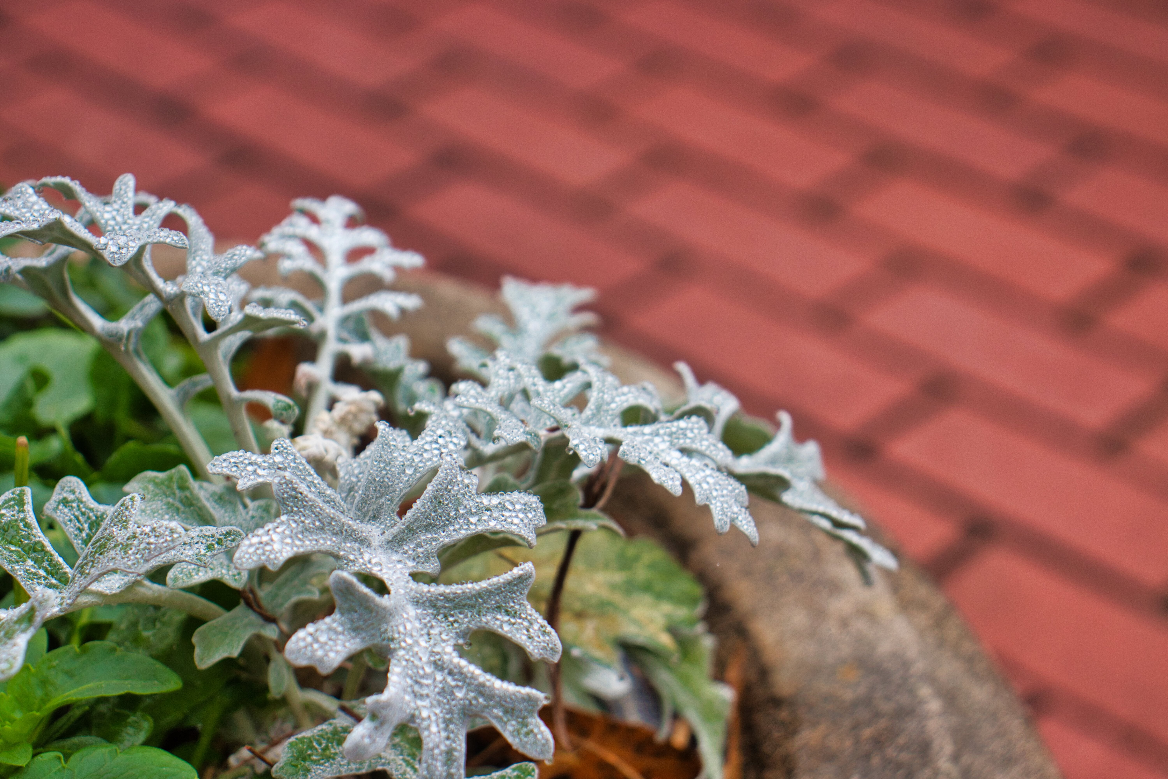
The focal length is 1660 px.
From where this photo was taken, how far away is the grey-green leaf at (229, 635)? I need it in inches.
15.3 inches
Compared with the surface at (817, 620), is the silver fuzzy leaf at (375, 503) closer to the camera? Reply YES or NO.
YES
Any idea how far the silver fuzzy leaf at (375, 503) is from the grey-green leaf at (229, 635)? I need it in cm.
4.8 centimeters
